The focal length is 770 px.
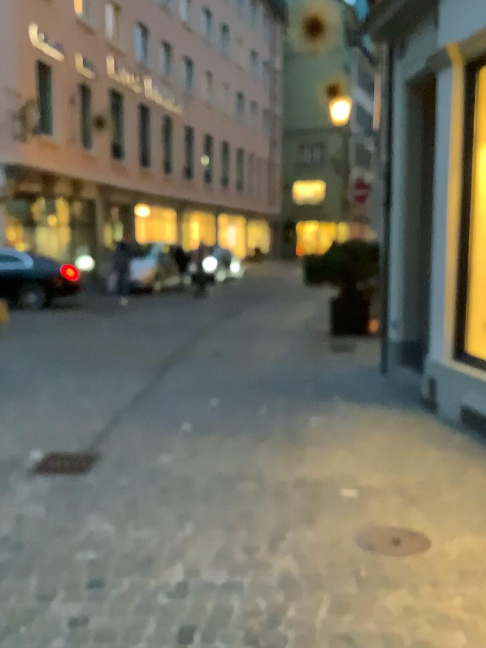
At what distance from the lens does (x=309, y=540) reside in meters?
3.42

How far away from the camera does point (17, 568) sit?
10.4ft

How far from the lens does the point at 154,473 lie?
14.9 feet

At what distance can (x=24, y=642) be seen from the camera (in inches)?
100

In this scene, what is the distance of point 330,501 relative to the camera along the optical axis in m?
3.96

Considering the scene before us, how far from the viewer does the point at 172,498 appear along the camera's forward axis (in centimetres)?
408

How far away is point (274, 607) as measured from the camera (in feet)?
9.09

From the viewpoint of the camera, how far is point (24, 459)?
4.84 metres

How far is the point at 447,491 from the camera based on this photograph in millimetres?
4089
